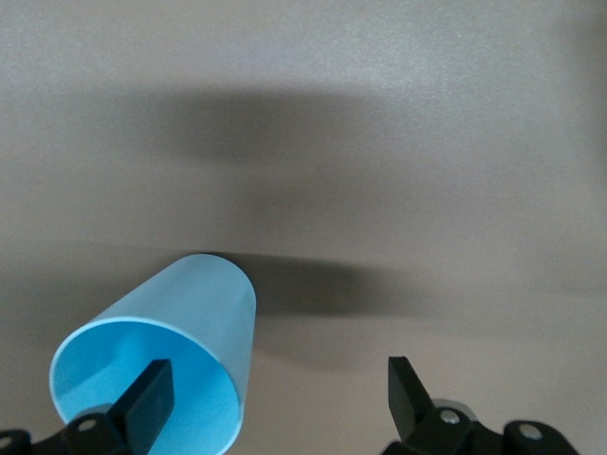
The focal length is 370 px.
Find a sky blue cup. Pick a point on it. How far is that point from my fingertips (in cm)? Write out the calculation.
Where the fingertips would meet: at (281, 362), depth ≈ 16.4 cm
Sky blue cup: at (191, 315), depth ≈ 14.8 cm
Ahead = object depth − fingertip depth = 14.8 − 16.4 = -1.6 cm
Right of the fingertips ≈ -3.5 cm
Down from the fingertips ≈ -2.5 cm
Total distance = √(ahead² + right² + down²) = √((-1.6)² + (-3.5)² + (-2.5)²) = 4.6 cm
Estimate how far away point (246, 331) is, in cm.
17.4
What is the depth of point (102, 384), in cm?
16.8
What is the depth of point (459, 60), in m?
0.17
